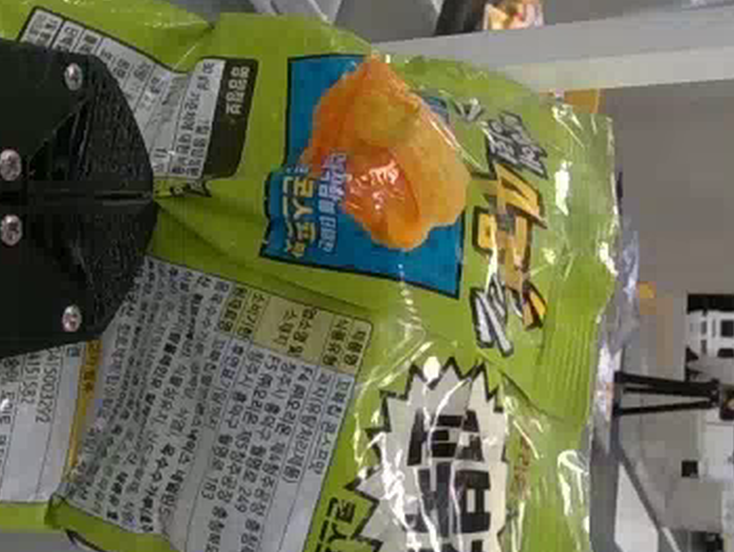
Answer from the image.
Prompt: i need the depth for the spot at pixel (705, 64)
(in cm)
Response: 21.9 cm

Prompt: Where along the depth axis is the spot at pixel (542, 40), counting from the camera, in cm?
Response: 24.0 cm

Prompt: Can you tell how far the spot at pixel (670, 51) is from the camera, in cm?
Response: 21.9 cm

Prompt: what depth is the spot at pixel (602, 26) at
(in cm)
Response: 23.1 cm

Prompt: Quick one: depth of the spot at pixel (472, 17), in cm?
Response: 118.8 cm

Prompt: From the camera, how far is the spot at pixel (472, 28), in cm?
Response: 118.8 cm

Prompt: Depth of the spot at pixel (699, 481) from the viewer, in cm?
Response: 697.1 cm

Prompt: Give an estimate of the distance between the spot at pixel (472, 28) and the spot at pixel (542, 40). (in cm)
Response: 99.9 cm

